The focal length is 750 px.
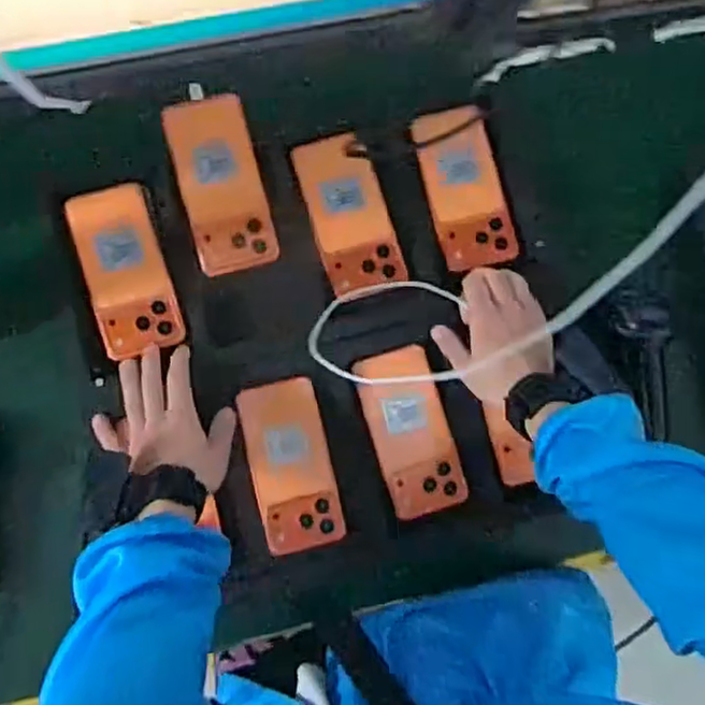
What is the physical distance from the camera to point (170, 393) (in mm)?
680

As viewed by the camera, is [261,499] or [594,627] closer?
[594,627]

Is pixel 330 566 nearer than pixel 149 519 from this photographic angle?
No

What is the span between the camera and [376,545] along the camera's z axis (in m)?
0.731

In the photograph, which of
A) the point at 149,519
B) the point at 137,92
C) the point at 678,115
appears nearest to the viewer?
the point at 149,519

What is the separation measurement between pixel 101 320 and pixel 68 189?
5.33 inches

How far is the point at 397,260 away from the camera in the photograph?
29.51 inches

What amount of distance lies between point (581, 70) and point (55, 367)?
0.588 metres

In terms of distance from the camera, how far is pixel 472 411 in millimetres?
747

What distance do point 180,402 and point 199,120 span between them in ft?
0.883

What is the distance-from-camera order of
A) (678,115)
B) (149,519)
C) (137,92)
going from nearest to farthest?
(149,519) → (678,115) → (137,92)

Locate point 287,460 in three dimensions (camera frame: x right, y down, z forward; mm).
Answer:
(-64, 106, 729)

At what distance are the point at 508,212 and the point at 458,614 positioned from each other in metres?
0.394

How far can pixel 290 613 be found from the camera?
707 mm

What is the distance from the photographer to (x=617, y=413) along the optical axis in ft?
1.771

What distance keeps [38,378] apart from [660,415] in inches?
24.70

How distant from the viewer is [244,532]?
2.337 feet

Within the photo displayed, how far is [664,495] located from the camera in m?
0.474

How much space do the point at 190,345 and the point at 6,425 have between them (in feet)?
0.667

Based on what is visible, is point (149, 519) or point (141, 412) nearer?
point (149, 519)

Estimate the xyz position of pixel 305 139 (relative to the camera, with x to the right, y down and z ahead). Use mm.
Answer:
(-47, -213, 743)

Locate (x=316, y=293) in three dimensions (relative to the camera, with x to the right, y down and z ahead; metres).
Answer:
(-0.036, -0.059, 0.751)

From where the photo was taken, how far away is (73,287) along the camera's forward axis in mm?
760
